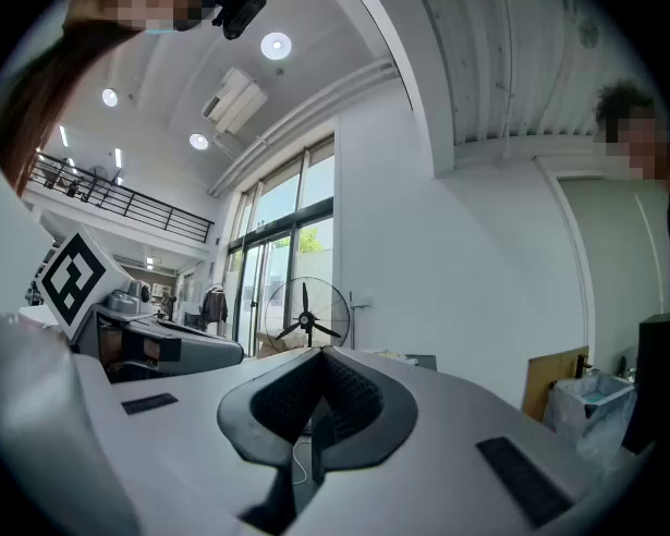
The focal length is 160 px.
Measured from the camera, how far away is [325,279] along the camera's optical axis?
6.703 feet

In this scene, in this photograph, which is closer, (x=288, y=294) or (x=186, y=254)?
(x=288, y=294)

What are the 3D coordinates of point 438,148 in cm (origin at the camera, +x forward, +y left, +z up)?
(106.0, -87.0, 98.2)

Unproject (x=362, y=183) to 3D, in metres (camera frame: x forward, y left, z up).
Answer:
(1.758, -0.319, 0.972)

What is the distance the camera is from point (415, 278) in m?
1.293

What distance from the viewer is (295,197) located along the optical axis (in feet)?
9.177

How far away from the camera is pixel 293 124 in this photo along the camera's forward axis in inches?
104.22

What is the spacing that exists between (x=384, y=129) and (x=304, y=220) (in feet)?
5.724

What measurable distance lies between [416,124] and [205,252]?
17.460 feet

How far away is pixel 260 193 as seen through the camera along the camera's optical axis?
11.780 feet

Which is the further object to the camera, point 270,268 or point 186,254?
point 186,254

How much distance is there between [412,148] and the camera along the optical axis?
151.7cm

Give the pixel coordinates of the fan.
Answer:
(304, 311)

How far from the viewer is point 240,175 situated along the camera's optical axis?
12.203ft

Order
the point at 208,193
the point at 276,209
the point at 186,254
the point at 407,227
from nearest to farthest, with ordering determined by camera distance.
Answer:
the point at 407,227, the point at 276,209, the point at 186,254, the point at 208,193

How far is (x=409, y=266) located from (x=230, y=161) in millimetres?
5041

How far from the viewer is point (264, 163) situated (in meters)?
3.326

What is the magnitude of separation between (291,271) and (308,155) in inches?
98.00
